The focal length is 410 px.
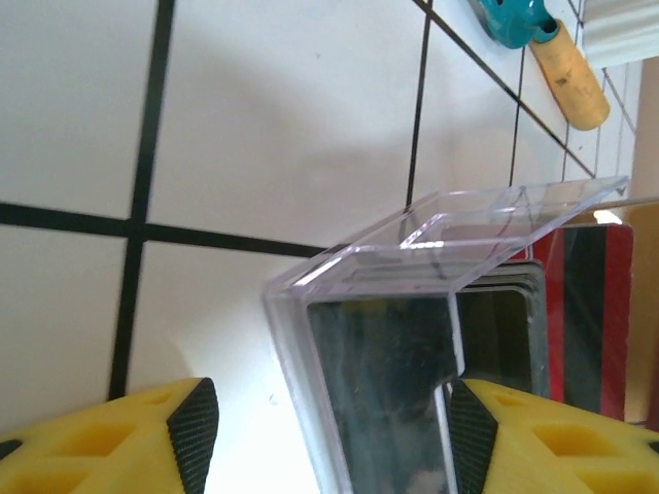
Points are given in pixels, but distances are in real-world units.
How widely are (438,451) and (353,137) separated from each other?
0.313ft

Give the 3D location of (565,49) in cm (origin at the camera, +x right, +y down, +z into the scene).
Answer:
(13.7, -11.5, 23.2)

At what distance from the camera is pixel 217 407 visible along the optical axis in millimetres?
96

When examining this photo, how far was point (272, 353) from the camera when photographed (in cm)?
11.4

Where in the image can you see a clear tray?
(454,221)

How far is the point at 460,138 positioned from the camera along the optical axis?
183 millimetres

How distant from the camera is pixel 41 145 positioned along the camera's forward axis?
7.3 cm

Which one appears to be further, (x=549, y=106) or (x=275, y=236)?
(x=549, y=106)

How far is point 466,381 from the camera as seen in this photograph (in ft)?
0.286

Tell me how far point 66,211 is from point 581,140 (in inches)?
14.63

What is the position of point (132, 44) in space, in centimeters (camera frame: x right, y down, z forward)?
(-4.0, -4.2, 8.2)

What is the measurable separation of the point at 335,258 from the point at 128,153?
0.220 ft

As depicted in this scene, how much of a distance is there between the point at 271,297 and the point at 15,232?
5.9 cm

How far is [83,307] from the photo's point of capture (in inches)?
3.12

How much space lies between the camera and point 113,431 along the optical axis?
71mm

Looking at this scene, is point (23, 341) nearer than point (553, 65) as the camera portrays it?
Yes

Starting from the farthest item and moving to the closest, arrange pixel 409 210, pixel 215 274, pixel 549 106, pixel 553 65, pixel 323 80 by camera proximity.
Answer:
1. pixel 549 106
2. pixel 553 65
3. pixel 409 210
4. pixel 323 80
5. pixel 215 274

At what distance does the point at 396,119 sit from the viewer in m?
0.148
